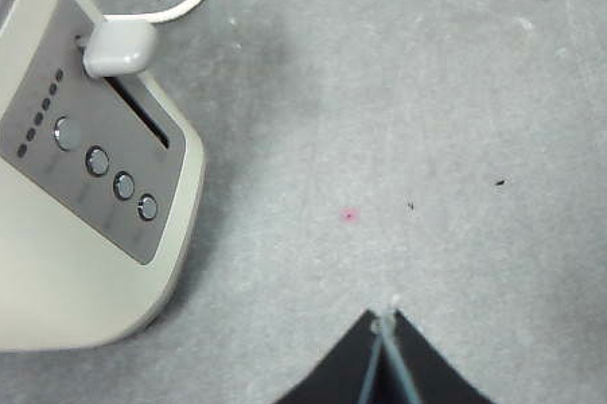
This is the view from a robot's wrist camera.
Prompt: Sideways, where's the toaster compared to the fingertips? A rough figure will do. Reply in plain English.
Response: Measured sideways from the fingers, the position of the toaster is 13 cm left.

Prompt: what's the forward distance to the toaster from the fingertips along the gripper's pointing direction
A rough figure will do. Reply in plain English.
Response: Along the gripper's pointing direction, the toaster lies ahead of the fingertips by 13 cm.

